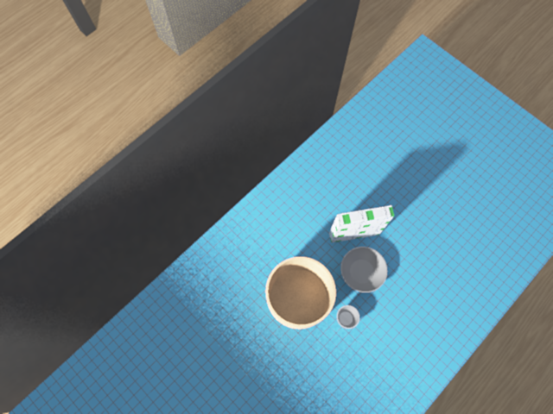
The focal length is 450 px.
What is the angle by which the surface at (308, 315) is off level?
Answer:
~0 deg.
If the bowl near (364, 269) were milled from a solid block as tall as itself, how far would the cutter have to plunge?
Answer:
~2.6 centimetres.
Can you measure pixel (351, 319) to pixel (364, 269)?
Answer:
~12.3 centimetres.
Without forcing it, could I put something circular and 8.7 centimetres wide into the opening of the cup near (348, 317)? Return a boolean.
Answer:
False
